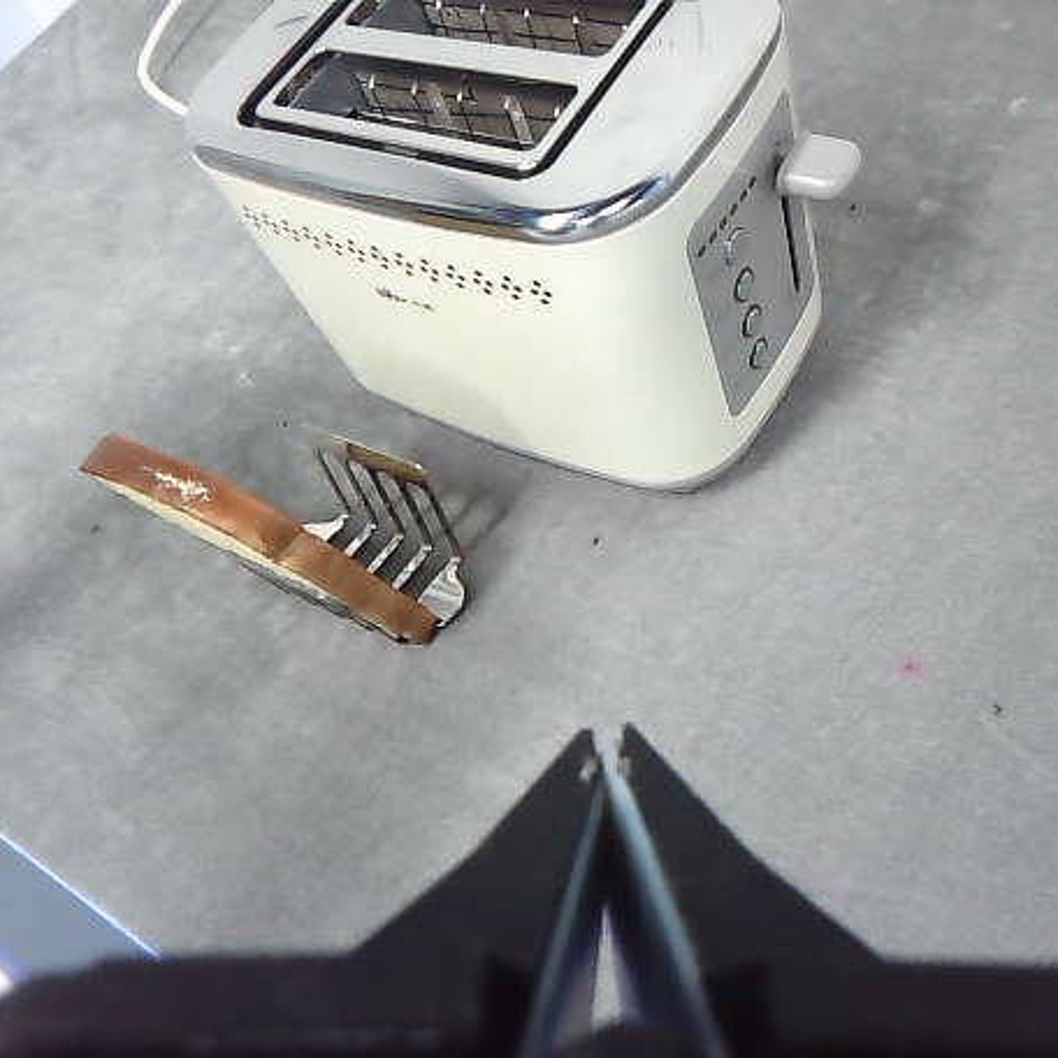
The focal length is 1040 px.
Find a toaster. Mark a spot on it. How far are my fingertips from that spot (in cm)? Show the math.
Where the fingertips would meet: at (616, 804), depth ≈ 12.3 cm
Toaster: at (530, 207), depth ≈ 36.0 cm
Ahead = object depth − fingertip depth = 36.0 − 12.3 = 23.7 cm
Right of the fingertips ≈ -2.8 cm
Down from the fingertips ≈ -14.9 cm
Straight-line distance = √(ahead² + right² + down²) = √(23.7² + (-2.8)² + (-14.9)²) = 28.1 cm
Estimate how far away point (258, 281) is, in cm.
67.2
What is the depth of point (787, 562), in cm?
46.9
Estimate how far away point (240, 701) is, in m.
0.510
